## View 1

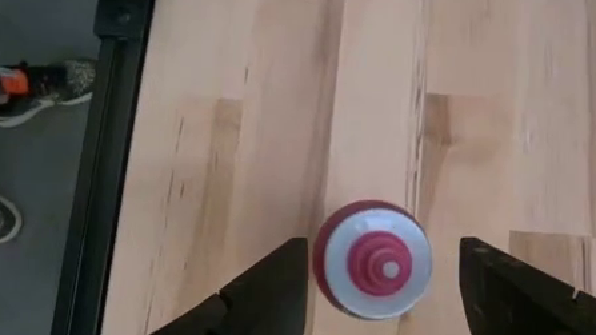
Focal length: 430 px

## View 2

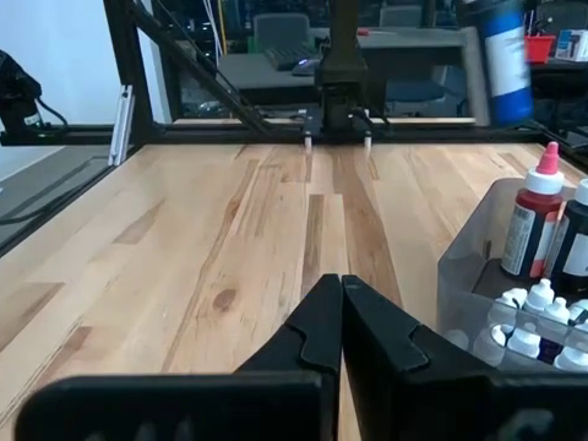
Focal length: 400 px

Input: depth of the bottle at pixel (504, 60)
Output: 25.2 cm
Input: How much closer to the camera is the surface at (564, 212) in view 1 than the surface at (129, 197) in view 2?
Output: 35.3 cm
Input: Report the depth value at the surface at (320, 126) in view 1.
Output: 21.1 cm
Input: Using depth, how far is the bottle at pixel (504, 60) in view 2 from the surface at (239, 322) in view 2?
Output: 26.8 cm
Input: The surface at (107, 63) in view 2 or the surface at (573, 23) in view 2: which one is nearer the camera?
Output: the surface at (573, 23) in view 2
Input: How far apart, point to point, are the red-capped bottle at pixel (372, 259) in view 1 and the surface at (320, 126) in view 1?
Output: 11.8 cm
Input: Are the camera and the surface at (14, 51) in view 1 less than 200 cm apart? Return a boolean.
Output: true
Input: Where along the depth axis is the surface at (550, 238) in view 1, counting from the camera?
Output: 19.2 cm
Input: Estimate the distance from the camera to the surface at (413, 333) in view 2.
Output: 6.9 cm
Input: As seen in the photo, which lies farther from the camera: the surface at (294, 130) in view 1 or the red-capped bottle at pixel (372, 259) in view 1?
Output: the surface at (294, 130) in view 1
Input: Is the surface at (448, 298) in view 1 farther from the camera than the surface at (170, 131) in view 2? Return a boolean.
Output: false
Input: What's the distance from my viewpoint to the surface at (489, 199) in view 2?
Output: 34.0 cm
